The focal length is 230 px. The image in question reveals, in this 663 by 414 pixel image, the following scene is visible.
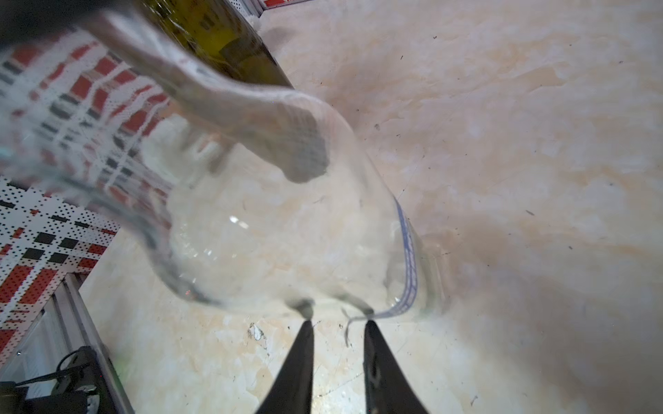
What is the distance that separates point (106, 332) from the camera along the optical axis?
1.203 feet

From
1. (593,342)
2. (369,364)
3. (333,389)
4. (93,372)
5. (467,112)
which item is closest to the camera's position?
(369,364)

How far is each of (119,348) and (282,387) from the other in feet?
1.432

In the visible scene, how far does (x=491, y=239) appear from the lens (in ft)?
0.672

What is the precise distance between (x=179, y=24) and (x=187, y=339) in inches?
12.63

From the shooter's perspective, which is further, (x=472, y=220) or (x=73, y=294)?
(x=73, y=294)

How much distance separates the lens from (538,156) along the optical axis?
0.215m

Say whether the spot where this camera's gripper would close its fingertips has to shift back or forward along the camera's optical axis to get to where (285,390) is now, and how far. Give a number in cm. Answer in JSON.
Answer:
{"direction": "back", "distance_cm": 3.1}

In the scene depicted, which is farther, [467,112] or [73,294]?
[73,294]

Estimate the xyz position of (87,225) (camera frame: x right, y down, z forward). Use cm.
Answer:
(-52.1, 4.3, 48.9)

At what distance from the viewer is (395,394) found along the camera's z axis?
63 mm

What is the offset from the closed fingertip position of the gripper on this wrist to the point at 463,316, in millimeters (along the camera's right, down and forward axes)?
(107, 36, 97)

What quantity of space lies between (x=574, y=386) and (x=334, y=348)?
0.174m

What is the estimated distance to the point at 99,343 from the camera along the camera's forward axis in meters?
0.363

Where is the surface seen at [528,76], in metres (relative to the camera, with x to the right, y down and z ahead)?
(0.208, -0.126, 0.247)

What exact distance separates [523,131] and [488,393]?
0.218m

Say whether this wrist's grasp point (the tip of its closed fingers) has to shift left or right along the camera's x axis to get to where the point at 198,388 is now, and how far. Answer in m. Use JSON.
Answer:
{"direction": "left", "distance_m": 0.155}

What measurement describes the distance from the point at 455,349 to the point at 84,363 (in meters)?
0.494

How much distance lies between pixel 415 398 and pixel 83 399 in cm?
45.5

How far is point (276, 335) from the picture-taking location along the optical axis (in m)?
0.251

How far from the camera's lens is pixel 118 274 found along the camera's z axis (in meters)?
0.414

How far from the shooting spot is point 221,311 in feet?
0.959

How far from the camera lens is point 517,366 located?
0.168m

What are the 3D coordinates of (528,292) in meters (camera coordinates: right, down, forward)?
(0.152, 0.065, 0.182)

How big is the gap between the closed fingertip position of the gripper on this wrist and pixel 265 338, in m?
0.197

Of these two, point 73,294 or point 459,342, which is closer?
point 459,342

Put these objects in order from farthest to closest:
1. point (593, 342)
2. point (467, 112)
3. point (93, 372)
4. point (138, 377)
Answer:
1. point (93, 372)
2. point (138, 377)
3. point (467, 112)
4. point (593, 342)
